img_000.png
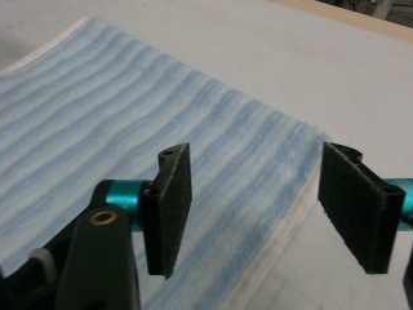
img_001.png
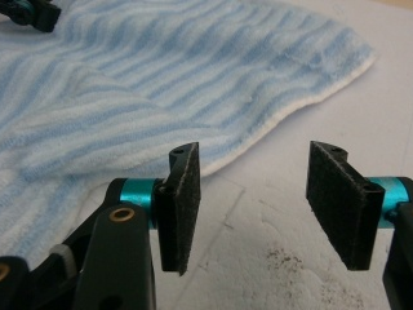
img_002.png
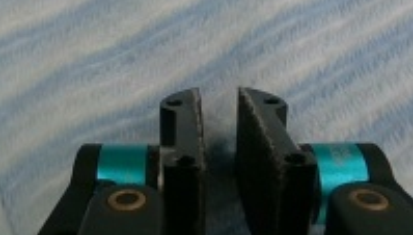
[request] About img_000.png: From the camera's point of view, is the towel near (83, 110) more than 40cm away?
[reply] no
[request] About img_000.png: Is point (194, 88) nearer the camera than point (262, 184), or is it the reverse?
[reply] Closer: point (262, 184)
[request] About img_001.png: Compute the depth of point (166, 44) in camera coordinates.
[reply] Roughly 23cm from the viewpoint.
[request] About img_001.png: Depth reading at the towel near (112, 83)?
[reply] Close to 21cm.
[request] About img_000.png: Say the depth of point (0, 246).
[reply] It's about 16cm away.
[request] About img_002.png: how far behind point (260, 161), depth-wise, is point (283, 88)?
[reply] Close to 4cm.
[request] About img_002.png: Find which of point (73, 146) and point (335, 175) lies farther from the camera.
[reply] Point (73, 146), by depth.
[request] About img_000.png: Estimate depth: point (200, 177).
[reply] Estimated at 18cm.
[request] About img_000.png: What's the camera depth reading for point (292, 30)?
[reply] 28cm or so.
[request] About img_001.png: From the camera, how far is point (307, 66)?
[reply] 21cm from the camera.
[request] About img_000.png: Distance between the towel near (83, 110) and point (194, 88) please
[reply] About 9cm, straight-line.
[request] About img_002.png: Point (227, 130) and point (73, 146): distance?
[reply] approx 4cm
